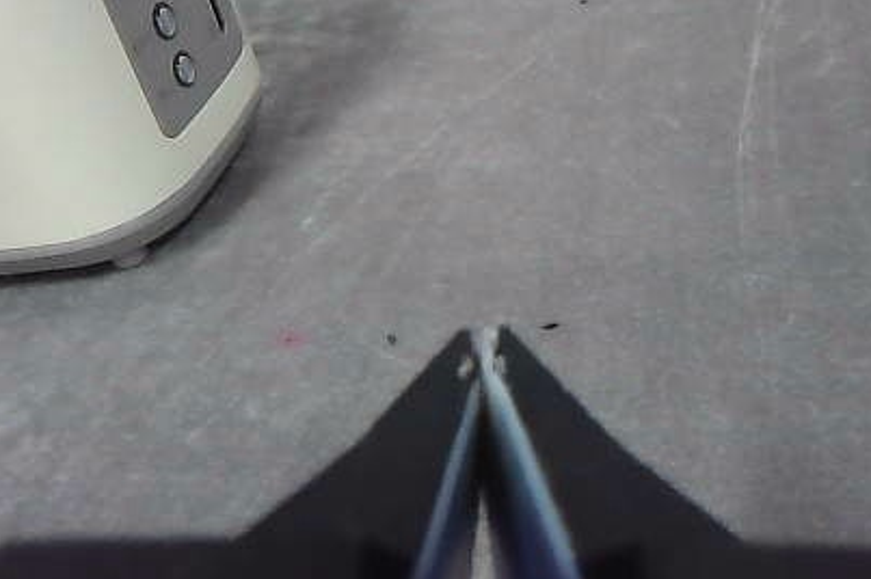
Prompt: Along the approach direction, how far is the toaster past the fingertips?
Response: Along where the gripper points, the separation between its tips and the toaster is 21.3 cm.

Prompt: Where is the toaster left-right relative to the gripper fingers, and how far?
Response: In the left-right direction, the toaster is displaced from the claw by 15.7 cm left.

